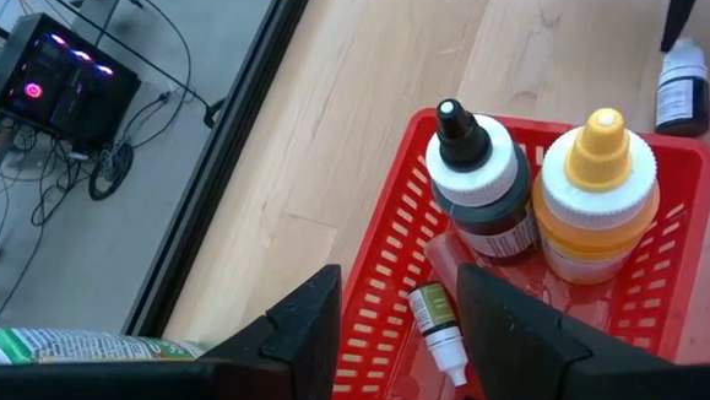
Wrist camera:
(1) Compared with panning left, does panning the camera right carry more or less chance of the yellow-capped bottle at (600, 193) blocking the middle of the view?
Solution: more
(2) Suppose the image is rotated 180 degrees. Which of the dark-capped bottle at (480, 193) or the small green-labelled vial at (437, 333) would end up nearer the bottom edge?
Solution: the dark-capped bottle
(3) If you rotated the image a full 360 degrees, which side of the yellow-capped bottle at (600, 193) would the small green-labelled vial at (437, 333) be on, left or right?
Solution: left
